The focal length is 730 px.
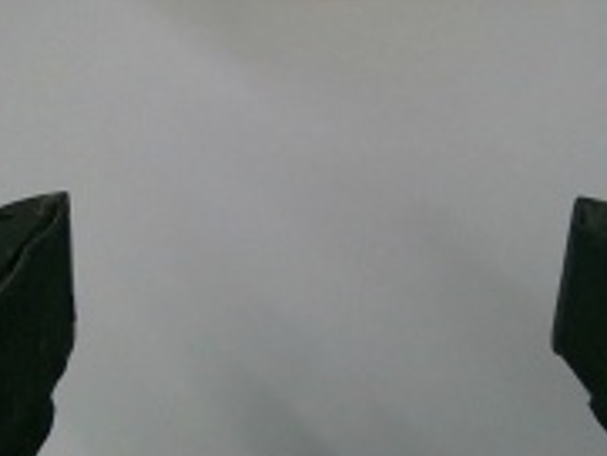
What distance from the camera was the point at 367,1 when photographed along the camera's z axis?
243 millimetres

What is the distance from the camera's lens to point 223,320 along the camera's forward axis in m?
0.179

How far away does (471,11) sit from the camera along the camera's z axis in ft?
0.768

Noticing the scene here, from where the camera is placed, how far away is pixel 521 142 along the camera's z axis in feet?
0.661

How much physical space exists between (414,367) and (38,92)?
152mm

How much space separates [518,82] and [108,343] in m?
0.135

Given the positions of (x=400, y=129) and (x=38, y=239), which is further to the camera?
(x=400, y=129)

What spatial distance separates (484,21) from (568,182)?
0.218 ft

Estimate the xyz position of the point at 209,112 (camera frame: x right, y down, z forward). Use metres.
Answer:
(-0.029, -0.036, 0.221)

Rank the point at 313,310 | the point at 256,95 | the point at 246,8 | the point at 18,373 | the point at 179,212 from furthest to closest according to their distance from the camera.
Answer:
the point at 246,8, the point at 256,95, the point at 179,212, the point at 313,310, the point at 18,373

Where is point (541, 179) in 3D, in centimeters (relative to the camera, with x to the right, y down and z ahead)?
(6.1, -1.3, 19.3)

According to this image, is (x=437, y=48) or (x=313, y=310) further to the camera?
(x=437, y=48)

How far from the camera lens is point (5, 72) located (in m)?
0.243

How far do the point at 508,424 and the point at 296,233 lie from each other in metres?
0.068

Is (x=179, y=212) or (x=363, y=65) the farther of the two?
(x=363, y=65)

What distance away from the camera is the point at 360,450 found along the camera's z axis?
6.22 inches

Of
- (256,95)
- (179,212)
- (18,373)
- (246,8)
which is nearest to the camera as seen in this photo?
(18,373)

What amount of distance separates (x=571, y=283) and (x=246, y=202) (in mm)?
113

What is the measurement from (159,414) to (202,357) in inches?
0.65

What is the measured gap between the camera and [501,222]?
187 mm

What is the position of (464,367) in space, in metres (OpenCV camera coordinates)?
(0.035, 0.031, 0.166)

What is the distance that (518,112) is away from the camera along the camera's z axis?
0.208m

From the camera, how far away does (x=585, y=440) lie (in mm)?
155
